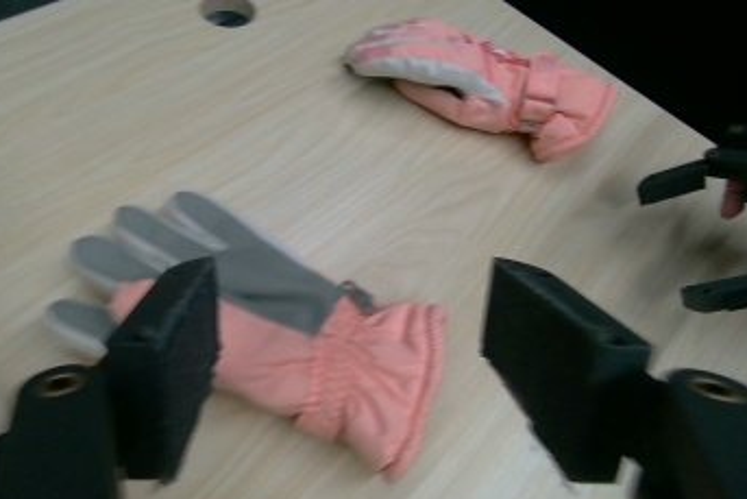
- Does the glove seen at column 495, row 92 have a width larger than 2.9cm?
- Yes.
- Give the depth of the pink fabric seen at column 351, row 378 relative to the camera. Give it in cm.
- 23.4cm.
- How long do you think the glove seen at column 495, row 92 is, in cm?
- 19.0cm.
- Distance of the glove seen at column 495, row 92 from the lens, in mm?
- 358mm.
